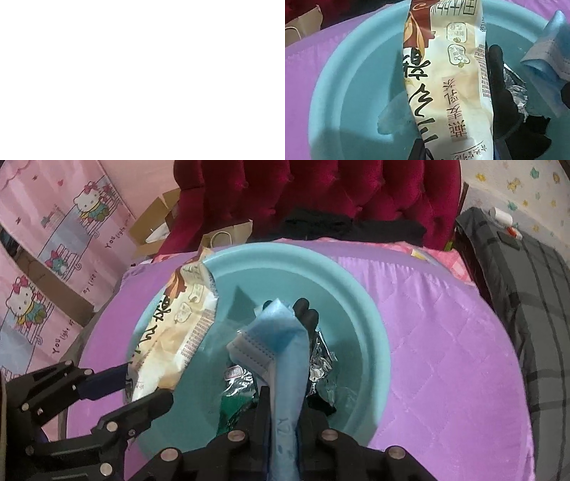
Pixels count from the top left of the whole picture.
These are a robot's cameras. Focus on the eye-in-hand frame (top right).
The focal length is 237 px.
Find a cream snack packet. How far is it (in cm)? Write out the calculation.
Position in the image: (450, 89)
Edges: (413, 116), (492, 109)
Span in the image = sqrt((492 - 413)^2 + (116 - 109)^2) = 79 px
Real span ≈ 4.0 cm
Depth = focal length * real span / span in the image = 237 * 4.0 / 79 = 12.0 cm
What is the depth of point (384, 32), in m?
0.24
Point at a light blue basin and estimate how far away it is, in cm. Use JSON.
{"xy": [339, 89], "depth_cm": 19.8}
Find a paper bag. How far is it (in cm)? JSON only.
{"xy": [297, 31], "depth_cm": 66.7}
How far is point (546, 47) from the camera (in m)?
0.16
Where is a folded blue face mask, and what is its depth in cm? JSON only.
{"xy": [554, 54], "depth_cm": 15.4}
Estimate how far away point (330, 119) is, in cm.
18.0
